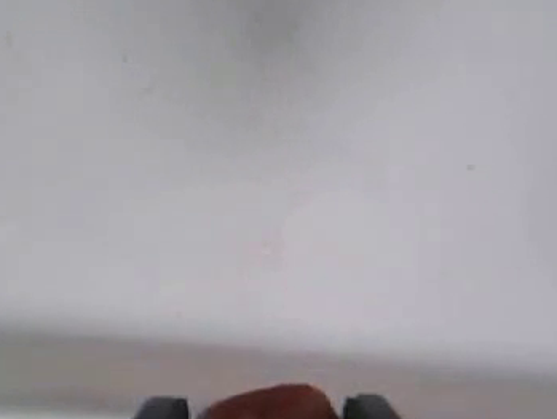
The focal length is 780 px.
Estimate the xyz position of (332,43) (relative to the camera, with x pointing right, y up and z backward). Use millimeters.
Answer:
(10, 31, -150)

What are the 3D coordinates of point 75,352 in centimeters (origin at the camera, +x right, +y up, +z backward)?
(-4.1, -2.9, -15.9)

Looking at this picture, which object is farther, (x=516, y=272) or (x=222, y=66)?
(x=516, y=272)

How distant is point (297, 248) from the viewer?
160 millimetres

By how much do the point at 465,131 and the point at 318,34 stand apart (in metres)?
0.04

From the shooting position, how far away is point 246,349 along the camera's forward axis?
6.48 inches

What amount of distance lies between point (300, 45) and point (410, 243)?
0.153ft

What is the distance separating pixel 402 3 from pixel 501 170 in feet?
0.13

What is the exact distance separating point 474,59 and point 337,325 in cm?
6.0

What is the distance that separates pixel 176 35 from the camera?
0.14m

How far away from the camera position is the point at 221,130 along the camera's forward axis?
0.15m

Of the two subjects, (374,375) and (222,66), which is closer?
(222,66)

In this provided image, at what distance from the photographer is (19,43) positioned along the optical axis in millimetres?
142

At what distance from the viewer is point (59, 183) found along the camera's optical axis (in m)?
0.15

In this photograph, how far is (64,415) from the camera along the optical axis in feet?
0.52

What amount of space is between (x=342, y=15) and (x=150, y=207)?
0.05m

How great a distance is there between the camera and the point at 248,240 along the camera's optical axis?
0.519 feet

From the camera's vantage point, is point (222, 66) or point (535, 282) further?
point (535, 282)

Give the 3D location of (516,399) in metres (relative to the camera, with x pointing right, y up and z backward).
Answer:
(0.053, -0.042, -0.177)

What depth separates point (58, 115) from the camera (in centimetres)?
14.6

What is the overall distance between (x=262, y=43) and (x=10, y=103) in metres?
0.05
